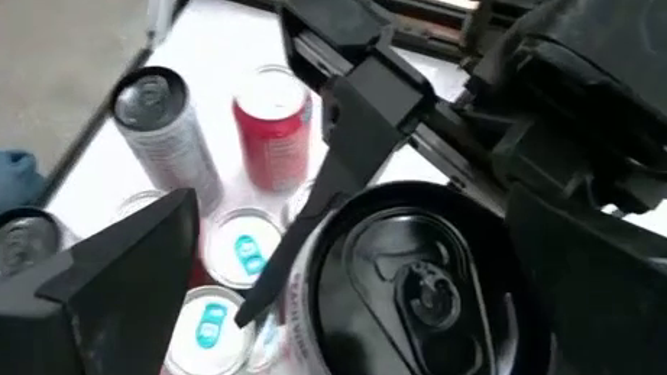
Q: Width of the can at (x=274, y=97) greater than 10 cm?
A: no
